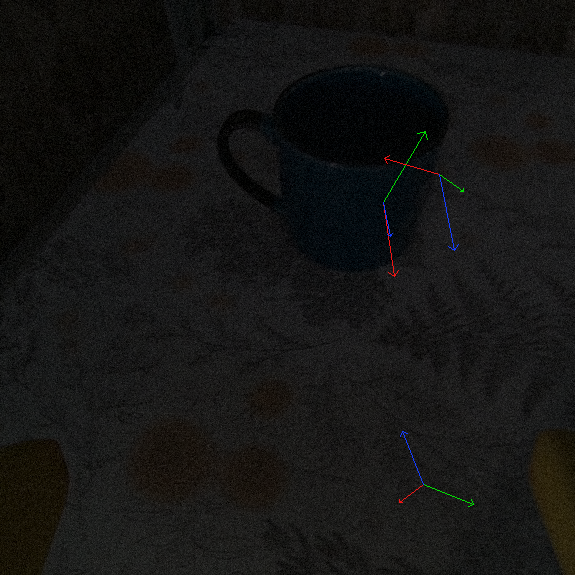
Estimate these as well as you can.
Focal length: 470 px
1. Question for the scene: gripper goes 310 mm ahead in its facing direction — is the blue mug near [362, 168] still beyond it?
No
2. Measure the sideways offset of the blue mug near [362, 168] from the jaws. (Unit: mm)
Right by 32 mm
